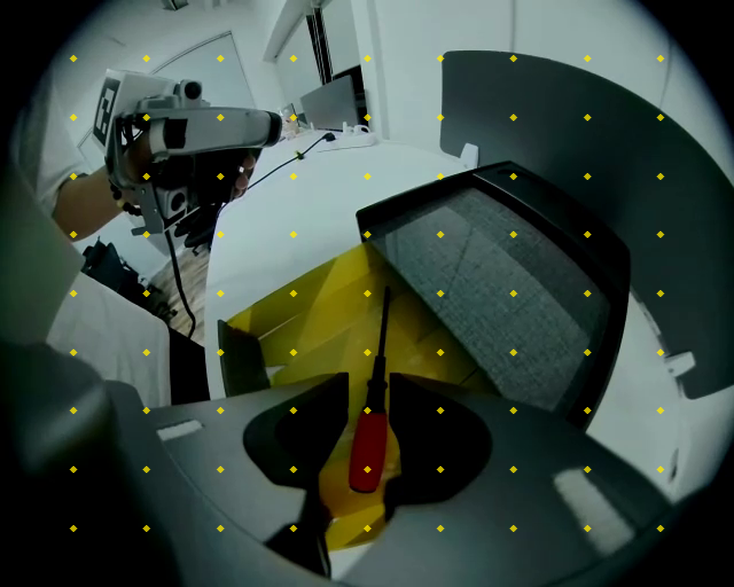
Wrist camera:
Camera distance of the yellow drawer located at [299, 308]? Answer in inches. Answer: It's about 6.7 in away.
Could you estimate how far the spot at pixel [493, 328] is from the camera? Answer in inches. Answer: Around 3.5 in.
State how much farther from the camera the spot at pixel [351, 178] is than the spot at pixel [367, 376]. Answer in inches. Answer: By about 7.9 in.
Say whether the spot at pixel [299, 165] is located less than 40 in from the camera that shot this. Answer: Yes.
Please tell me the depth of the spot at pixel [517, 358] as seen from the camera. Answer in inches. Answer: Around 3.0 in.
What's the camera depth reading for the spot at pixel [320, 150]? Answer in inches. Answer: Depth: 20.4 in.
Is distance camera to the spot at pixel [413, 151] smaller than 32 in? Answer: Yes.
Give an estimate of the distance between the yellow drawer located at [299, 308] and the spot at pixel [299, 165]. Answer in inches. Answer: Estimated: 20.8 in.
